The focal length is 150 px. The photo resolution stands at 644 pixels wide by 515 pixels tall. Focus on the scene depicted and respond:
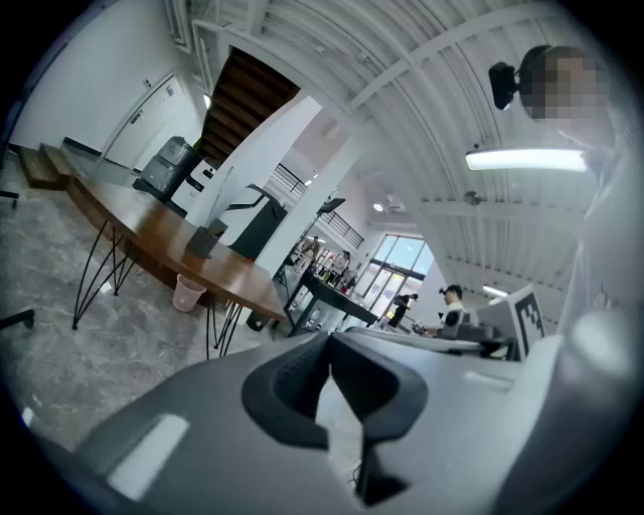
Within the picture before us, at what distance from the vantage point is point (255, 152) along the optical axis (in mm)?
1518

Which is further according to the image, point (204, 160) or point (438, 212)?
point (438, 212)

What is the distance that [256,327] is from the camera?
139.2 centimetres

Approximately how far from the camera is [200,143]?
2076 millimetres

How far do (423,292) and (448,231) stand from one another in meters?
3.36

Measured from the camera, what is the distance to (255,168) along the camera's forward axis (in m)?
2.05

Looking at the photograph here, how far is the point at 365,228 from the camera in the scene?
7.68 metres

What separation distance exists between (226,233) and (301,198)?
0.95 m

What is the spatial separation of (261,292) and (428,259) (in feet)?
22.54

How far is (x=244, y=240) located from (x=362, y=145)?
1.82 m

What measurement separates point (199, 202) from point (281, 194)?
18.749 ft

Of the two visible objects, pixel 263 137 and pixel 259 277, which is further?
pixel 263 137

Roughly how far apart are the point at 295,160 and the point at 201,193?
626.7cm

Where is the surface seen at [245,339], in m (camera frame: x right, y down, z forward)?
(-0.713, 0.742, 1.173)

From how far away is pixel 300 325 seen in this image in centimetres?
138.5

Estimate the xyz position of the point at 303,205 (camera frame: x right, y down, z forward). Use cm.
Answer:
(-20.6, -50.3, 142.9)

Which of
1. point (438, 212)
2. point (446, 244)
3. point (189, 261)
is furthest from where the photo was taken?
point (446, 244)

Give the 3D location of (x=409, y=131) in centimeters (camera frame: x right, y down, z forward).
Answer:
(100.3, -149.8, 135.4)

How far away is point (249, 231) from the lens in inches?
64.29

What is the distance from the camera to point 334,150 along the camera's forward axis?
5814mm

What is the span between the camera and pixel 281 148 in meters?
2.61

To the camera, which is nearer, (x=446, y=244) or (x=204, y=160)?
(x=204, y=160)

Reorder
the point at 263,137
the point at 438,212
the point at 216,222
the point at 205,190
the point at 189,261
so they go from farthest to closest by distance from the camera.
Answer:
the point at 438,212 → the point at 263,137 → the point at 205,190 → the point at 216,222 → the point at 189,261
